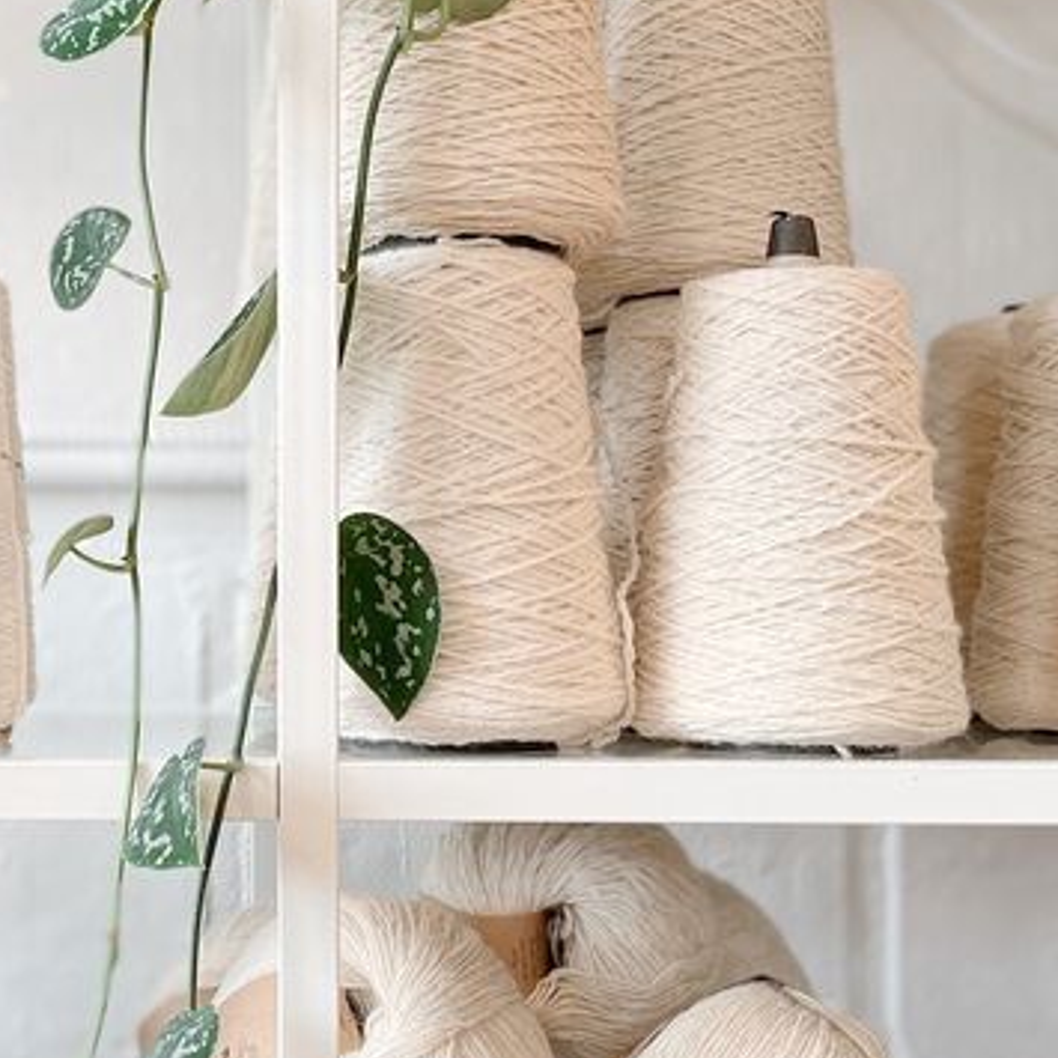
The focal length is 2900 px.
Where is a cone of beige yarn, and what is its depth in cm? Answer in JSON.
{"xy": [490, 73], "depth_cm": 95.9}
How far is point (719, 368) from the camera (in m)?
0.960
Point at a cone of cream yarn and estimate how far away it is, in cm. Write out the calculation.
Location: (797, 520)
Edge pixels: (785, 216), (803, 746)
Span in pixels = √((803 − 785)² + (746 − 216)²) = 530 px
True span ≈ 17.4 cm
Depth = focal length × true span / span in pixels = 2900 × 17.4 / 530 = 95.2 cm
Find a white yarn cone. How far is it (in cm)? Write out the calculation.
Location: (484, 493)
Edge pixels: (442, 248), (526, 737)
Span in pixels = √((526 − 442)² + (737 − 248)²) = 496 px
True span ≈ 16.2 cm
Depth = focal length × true span / span in pixels = 2900 × 16.2 / 496 = 94.7 cm
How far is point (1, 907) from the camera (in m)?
1.362
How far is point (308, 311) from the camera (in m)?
0.897
